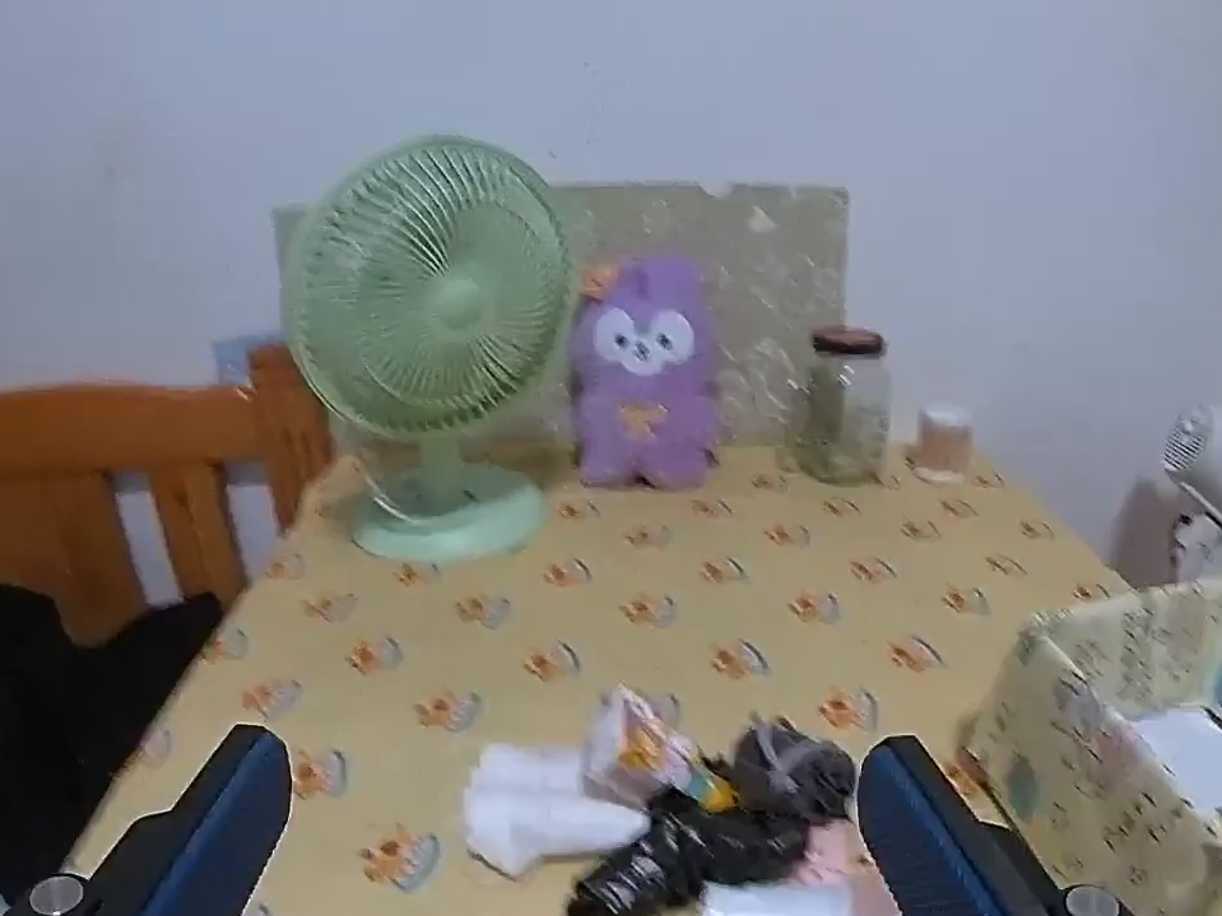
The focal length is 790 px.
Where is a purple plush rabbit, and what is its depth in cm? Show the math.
Pixel: (644, 344)
Edge pixels: (576, 373), (715, 371)
Span in the image = √((715 - 576)² + (373 - 371)²) = 139 px
True span ≈ 13.4 cm
Distance = focal length × true span / span in the image = 790 × 13.4 / 139 = 76.2 cm
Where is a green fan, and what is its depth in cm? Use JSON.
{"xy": [432, 275], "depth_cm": 50.6}
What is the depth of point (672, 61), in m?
0.680
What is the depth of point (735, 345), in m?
0.790
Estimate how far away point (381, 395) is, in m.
0.515
